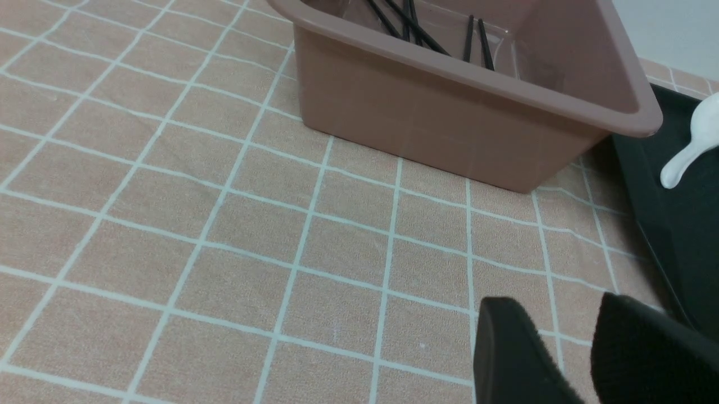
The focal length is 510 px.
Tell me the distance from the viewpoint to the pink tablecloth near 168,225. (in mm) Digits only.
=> 250
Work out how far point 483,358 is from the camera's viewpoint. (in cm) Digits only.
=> 10.4
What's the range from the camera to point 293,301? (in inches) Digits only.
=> 9.6
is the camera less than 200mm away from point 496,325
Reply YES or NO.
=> YES
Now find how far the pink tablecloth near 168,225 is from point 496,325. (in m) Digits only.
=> 0.194
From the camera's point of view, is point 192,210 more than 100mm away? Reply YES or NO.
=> YES
